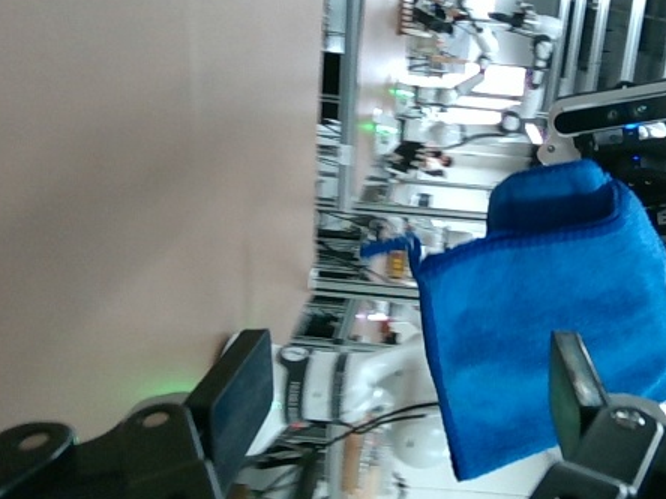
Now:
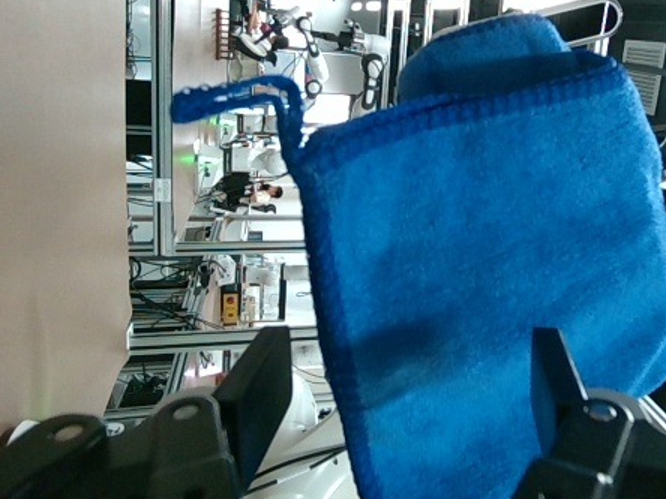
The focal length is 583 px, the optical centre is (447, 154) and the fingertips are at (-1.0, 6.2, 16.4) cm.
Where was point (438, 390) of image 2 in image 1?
[490, 386]
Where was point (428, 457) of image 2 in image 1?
[486, 419]
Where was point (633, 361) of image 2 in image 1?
[634, 387]
